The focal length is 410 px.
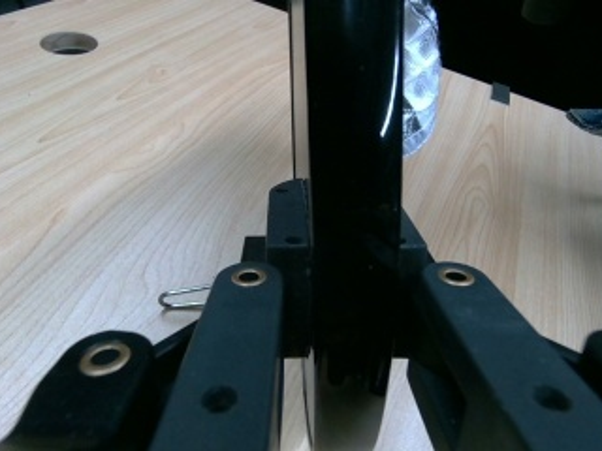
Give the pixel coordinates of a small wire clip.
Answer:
(185,299)

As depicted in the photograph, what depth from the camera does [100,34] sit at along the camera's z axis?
0.407 m

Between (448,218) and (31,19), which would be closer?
(448,218)

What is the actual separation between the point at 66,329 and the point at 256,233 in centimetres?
11.7

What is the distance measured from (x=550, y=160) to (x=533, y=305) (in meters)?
0.194

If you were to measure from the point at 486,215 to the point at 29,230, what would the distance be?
312 millimetres

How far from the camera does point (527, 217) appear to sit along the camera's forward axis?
1.064 ft

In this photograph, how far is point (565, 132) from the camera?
1.436 ft

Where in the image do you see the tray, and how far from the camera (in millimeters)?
[348,141], 67 millimeters

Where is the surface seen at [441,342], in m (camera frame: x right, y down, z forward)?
(0.023, 0.019, 0.068)

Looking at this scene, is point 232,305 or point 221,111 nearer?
point 232,305

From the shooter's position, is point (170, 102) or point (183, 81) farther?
point (183, 81)

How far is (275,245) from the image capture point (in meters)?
0.085

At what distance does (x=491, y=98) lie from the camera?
463 mm

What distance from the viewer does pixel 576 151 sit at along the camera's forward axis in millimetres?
414

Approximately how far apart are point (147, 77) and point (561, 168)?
1.290 feet

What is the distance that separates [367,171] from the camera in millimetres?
69

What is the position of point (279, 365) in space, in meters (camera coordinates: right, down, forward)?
(-0.003, 0.021, 0.060)

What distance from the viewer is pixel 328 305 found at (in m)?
0.075
